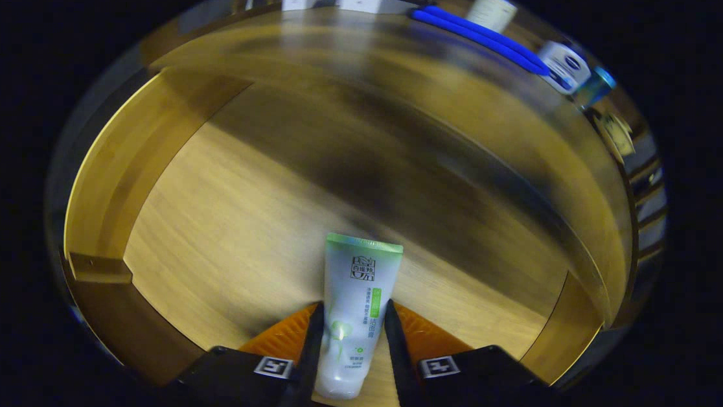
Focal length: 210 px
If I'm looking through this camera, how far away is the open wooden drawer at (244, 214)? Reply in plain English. Judging by eye, the open wooden drawer at (244, 214) is 14.6 centimetres from the camera.
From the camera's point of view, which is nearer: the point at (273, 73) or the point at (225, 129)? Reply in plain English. From the camera's viewpoint, the closer of the point at (273, 73) and the point at (225, 129) is the point at (225, 129).
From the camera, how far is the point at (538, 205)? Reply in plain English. In this image, the depth of the point at (538, 205) is roughly 17.8 centimetres.
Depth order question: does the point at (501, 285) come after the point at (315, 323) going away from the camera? Yep.
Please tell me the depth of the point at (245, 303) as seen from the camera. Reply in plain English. The z-distance from the camera to the point at (245, 303) is 12.4 centimetres.
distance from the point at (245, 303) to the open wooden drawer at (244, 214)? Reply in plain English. The open wooden drawer at (244, 214) lies at a distance from the point at (245, 303) of about 7.8 centimetres.
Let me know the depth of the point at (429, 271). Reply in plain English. The point at (429, 271) sits 14.6 centimetres from the camera.
